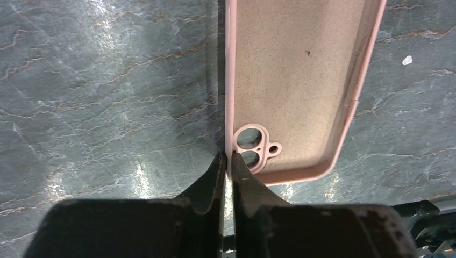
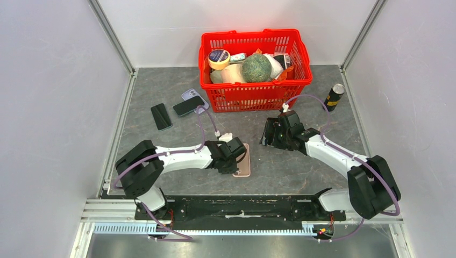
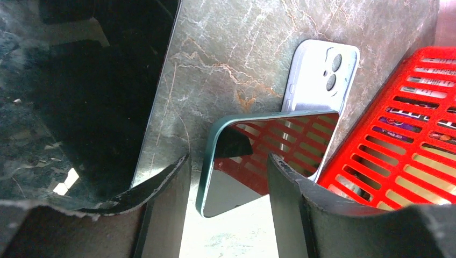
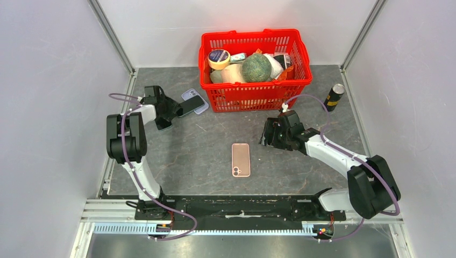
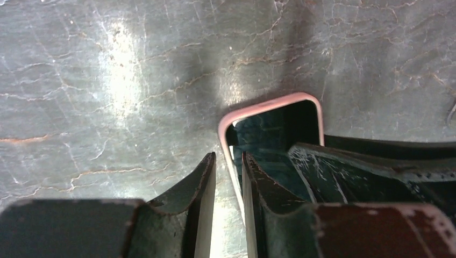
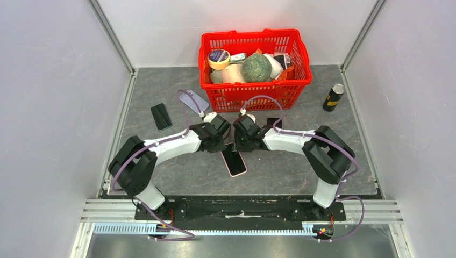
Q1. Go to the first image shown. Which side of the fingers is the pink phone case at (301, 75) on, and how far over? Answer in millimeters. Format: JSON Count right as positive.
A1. {"right_mm": 42}

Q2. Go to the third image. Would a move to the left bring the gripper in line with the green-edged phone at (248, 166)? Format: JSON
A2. {"result": false}

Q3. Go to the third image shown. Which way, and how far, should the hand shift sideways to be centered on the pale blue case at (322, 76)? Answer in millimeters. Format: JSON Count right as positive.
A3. {"right_mm": 80}

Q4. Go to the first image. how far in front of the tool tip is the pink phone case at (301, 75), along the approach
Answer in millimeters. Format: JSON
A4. {"result_mm": 28}

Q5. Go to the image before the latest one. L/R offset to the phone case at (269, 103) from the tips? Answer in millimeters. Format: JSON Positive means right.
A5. {"right_mm": 29}

